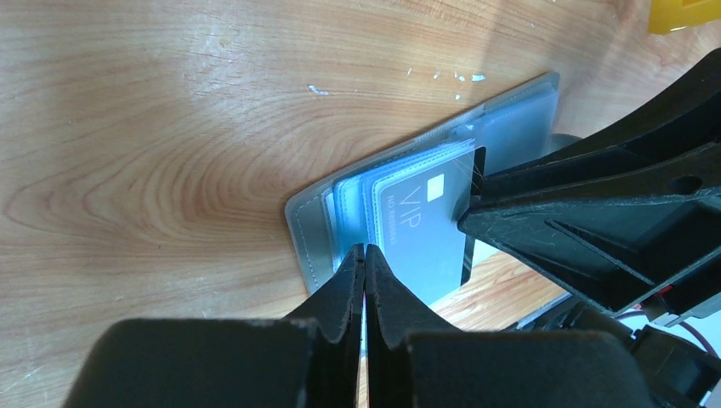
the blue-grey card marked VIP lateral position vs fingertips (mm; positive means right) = +25
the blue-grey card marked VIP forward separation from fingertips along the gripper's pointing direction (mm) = 17
